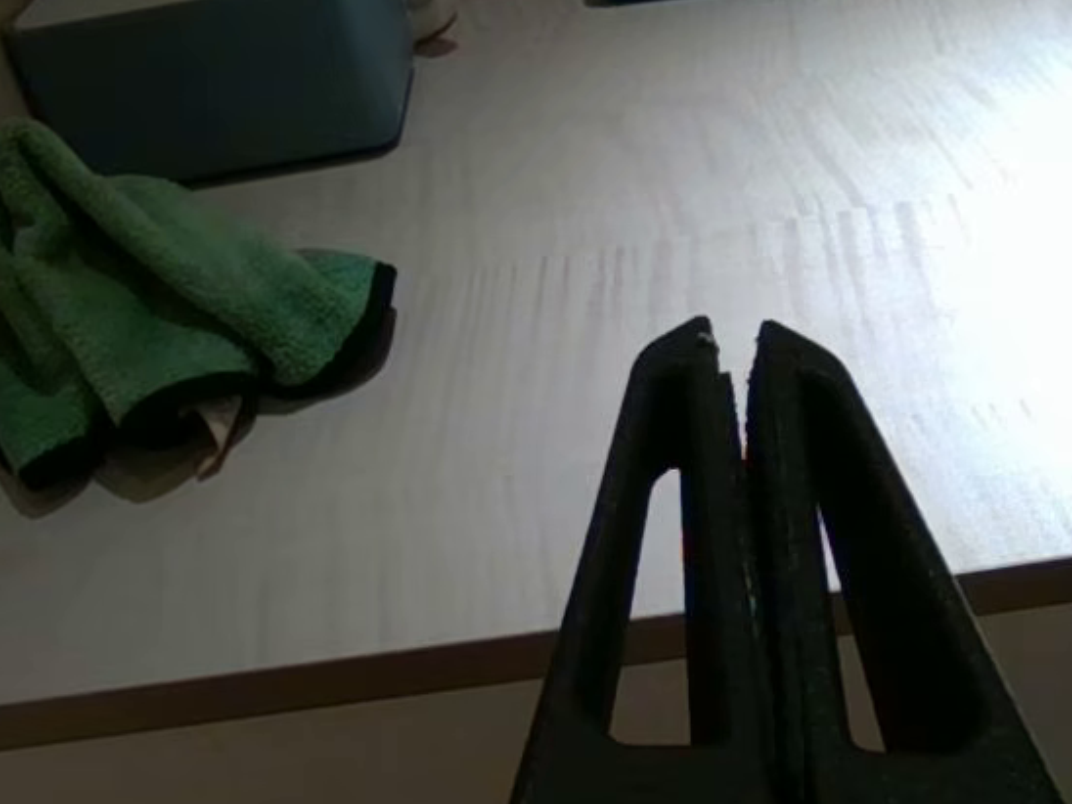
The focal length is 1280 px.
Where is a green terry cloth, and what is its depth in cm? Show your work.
Pixel: (151, 315)
Opposite edges: (85, 472), (196, 198)
Span in the image = √((196 - 85)² + (472 - 198)²) = 296 px
Physical span ≈ 10.6 cm
Depth = focal length × physical span / span in the image = 1280 × 10.6 / 296 = 45.8 cm
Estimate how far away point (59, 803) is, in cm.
39.5
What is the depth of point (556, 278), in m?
0.501
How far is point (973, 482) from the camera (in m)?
0.382
